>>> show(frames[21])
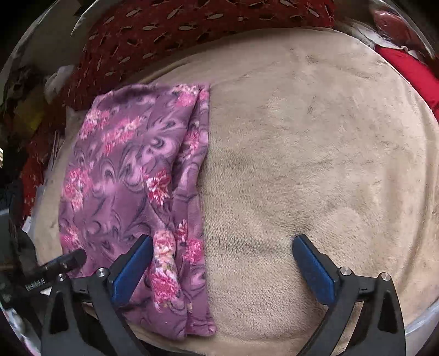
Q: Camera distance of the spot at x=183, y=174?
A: ~13.7cm
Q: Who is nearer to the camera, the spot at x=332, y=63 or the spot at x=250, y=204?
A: the spot at x=250, y=204
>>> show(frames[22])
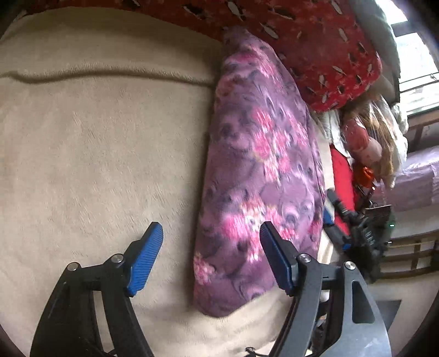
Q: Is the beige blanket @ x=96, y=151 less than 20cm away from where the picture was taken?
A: yes
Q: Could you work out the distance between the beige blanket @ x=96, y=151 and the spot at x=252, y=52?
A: ~20.8cm
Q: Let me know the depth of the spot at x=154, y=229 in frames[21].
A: ~11.4cm
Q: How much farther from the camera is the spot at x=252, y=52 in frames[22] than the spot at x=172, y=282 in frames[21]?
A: 6.4cm
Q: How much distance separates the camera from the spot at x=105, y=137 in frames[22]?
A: ~11.7cm
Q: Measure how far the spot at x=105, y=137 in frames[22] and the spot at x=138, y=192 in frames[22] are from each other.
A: ~5.6cm
